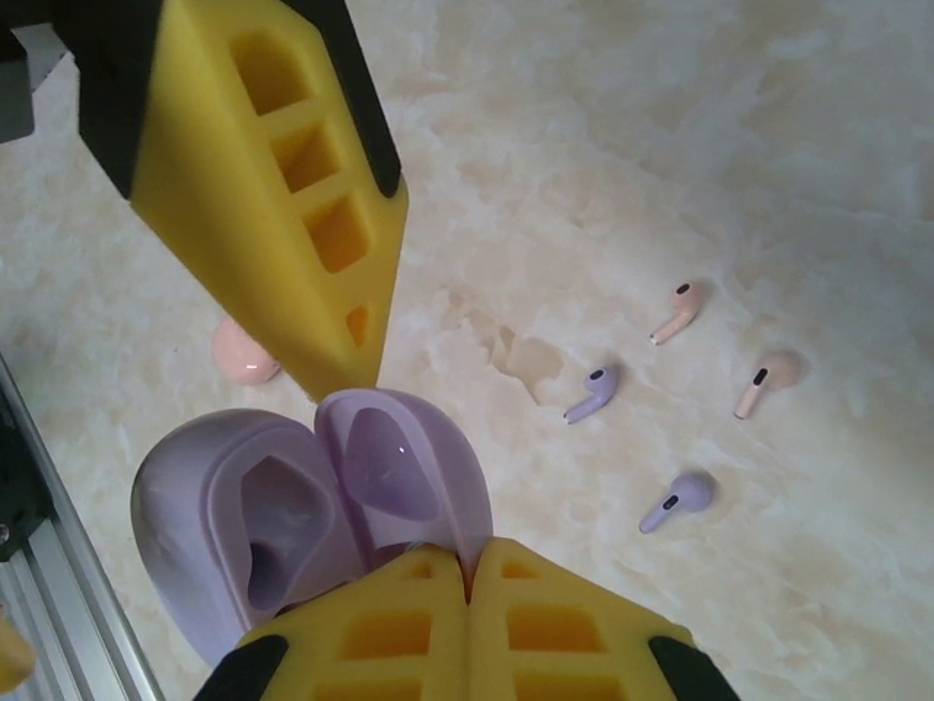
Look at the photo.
direction to move the purple earbud at (601, 380) to reach the purple case at (260, 511), left or right: left
Increasing the gripper's distance from the pink earbud at (689, 295) requires a lateral move to the left.
Sliding the purple case at (260, 511) over to the purple earbud at (601, 380) would move it in the image in this vertical direction: up.
Along the camera's depth axis, the purple earbud at (601, 380) relative to the purple case at (260, 511) is farther.
The purple case at (260, 511) is the target; the vertical direction the pink earbud at (689, 295) needs to travel in the image is down.
toward the pink earbud at (689, 295), the camera-relative depth direction for the purple case at (260, 511): farther
